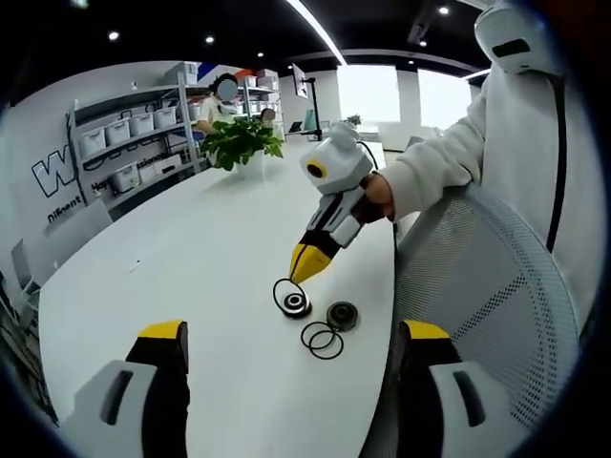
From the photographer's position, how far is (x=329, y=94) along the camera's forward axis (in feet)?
14.93

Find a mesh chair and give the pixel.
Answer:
(477, 268)

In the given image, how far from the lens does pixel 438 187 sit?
25.0 cm

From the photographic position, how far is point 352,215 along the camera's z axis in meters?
0.22

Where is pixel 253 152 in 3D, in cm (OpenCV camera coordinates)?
(-21.6, -35.7, 81.9)

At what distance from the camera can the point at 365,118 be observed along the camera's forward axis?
4.61 meters

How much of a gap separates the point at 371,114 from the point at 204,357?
576.1 cm

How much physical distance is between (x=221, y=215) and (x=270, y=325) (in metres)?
0.44

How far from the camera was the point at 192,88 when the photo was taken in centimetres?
183.9

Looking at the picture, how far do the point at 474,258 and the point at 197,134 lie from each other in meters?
3.11

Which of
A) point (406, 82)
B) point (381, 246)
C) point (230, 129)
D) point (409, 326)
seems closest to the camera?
point (409, 326)

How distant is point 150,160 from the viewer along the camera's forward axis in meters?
1.98

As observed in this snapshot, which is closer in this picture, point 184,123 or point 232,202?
point 232,202

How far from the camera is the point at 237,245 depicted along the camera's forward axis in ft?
1.46

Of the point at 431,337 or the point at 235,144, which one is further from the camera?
the point at 235,144

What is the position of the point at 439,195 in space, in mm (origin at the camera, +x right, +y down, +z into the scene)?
(210, -59, 256)

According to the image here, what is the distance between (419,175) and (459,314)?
0.639ft

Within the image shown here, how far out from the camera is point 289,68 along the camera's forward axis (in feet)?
13.76
